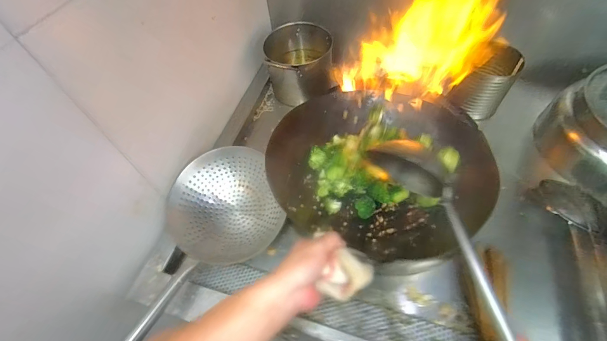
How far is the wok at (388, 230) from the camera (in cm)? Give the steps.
Edges: (266, 177), (499, 177)
Physical size ≈ 49.5 cm
Size in pixels = 499 − 266 = 233 px
Focal length ≈ 300 px
Distance = focal length × physical size / size in pixels = 300 × 49.5 / 233 = 63.7 cm
